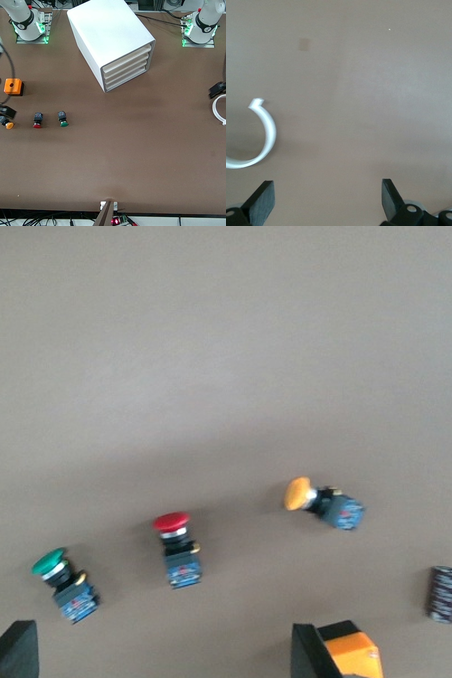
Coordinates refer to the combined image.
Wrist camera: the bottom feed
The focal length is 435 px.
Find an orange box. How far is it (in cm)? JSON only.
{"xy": [353, 653], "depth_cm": 47.0}
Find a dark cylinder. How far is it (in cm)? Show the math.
Pixel: (444, 595)
Opposite edges: (440, 622), (447, 567)
Size in the image = √((447 - 440)² + (622 - 567)²) = 55 px
Physical size ≈ 6.6 cm
Distance = focal length × physical size / size in the image = 435 × 6.6 / 55 = 52.2 cm
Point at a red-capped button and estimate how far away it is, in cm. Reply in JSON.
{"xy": [178, 548], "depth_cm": 47.9}
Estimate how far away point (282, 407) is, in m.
0.485
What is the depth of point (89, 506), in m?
0.489
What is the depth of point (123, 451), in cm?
48.2
